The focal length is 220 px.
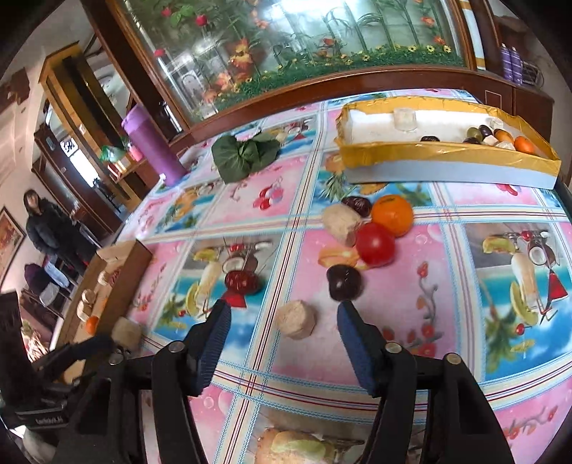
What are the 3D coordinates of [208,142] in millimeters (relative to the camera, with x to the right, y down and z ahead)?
(-201, -282, 526)

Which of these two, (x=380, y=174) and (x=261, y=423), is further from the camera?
(x=380, y=174)

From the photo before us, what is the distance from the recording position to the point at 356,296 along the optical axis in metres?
0.144

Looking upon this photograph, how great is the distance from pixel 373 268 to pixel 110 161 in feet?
7.123

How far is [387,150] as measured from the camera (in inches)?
6.50

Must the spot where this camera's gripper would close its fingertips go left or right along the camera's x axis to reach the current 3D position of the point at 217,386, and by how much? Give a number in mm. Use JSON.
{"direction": "left", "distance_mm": 50}

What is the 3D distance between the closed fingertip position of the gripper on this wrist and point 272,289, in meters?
0.047

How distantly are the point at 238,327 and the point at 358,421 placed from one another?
114 millimetres

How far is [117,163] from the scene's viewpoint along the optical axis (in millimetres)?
1436

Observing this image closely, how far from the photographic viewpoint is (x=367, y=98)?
33.0 centimetres

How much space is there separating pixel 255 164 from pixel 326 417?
328 millimetres

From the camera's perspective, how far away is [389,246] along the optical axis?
13.5 cm

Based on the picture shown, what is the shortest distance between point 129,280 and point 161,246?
7.3 cm

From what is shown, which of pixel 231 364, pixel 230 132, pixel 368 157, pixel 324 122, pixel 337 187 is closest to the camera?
pixel 231 364

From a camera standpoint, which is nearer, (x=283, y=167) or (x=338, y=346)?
(x=338, y=346)

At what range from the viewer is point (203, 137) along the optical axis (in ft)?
4.125

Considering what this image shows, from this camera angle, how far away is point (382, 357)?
6.6 centimetres

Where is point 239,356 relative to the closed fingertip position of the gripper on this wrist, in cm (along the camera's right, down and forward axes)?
(-3.4, 4.5, 1.8)

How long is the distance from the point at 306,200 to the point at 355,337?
0.558 ft

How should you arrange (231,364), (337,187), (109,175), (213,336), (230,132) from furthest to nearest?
(109,175) > (230,132) > (337,187) > (231,364) > (213,336)

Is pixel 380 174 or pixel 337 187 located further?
pixel 337 187

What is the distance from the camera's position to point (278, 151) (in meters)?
0.339

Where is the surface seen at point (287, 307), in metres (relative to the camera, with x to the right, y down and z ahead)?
(0.003, 0.040, 0.140)

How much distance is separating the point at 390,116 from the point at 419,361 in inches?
13.61

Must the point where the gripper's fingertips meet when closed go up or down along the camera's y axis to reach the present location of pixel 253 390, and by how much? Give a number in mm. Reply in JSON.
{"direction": "down", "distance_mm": 62}

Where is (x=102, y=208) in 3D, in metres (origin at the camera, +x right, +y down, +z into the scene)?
(-2.971, -0.618, 2.685)

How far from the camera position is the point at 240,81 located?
0.978 meters
